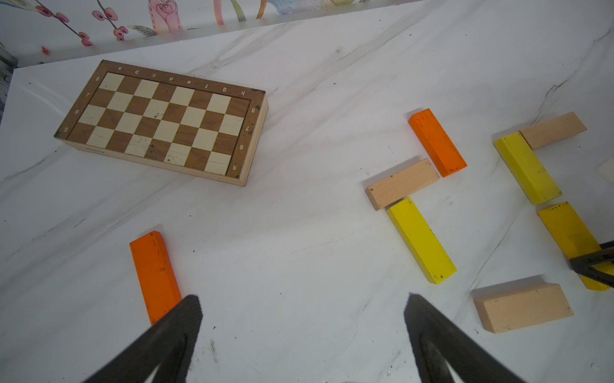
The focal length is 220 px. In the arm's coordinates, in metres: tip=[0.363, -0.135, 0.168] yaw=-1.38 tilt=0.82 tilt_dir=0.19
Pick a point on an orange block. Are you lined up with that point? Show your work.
Orange block: pixel (154, 271)
Going straight down, the gripper lands at: (303, 285)
Gap right in the image: about -0.161 m
Gap up in the image: about 0.014 m
Image right, in the arm's axes = (cos(yaw), sin(yaw)) = (cos(-1.38), sin(-1.38)) = (0.190, -0.982)
Image up, in the arm's axes = (-sin(yaw), cos(yaw)) = (0.982, 0.190)
Move = gap right * image right + gap up * image up = -0.161 * (0.190, -0.982) + 0.014 * (0.982, 0.190) = (-0.017, 0.161) m
Goal = tip + move = (0.363, -0.135) + (-0.017, 0.161) = (0.346, 0.026) m
Length of the move = sqrt((-0.017)^2 + 0.161^2) = 0.162 m
Lined up (within 0.02 m)? 0.162 >= 0.02, so no
